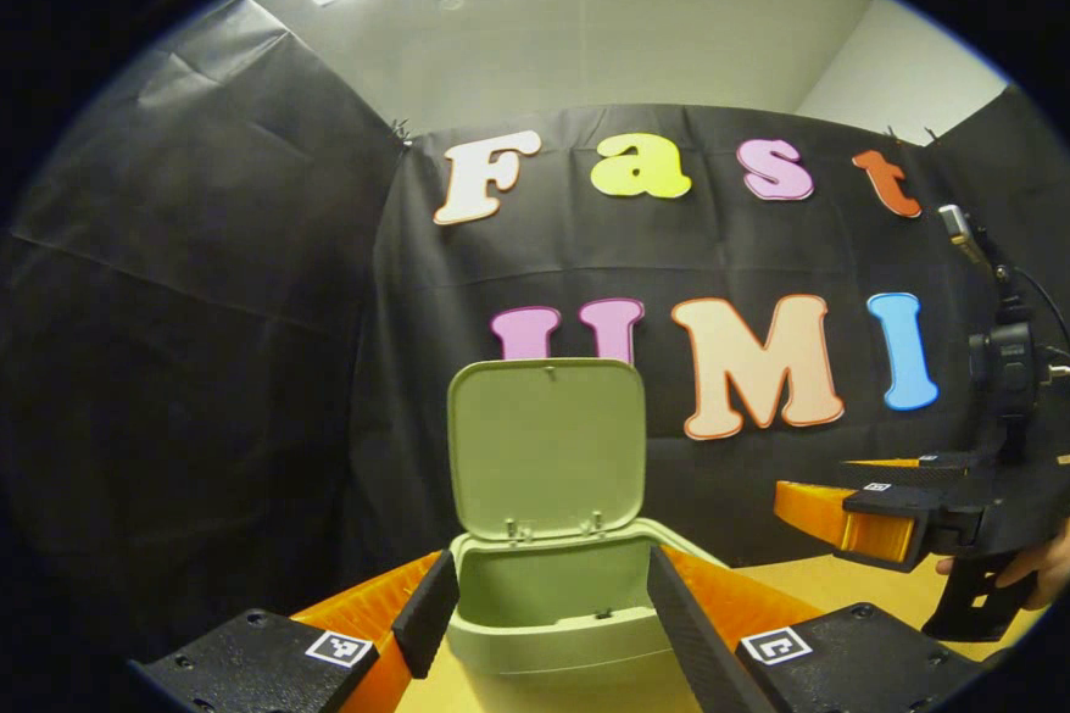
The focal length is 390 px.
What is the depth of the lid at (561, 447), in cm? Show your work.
True size: about 19.3 cm
Edges: (450, 452), (645, 445)
Size in the image = sqrt((645 - 450)^2 + (452 - 445)^2) = 195 px
Distance from the camera = focal length * true size / size in the image = 390 * 19.3 / 195 = 38.6 cm
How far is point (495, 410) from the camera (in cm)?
35.7
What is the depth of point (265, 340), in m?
0.531
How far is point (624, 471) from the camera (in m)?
0.383
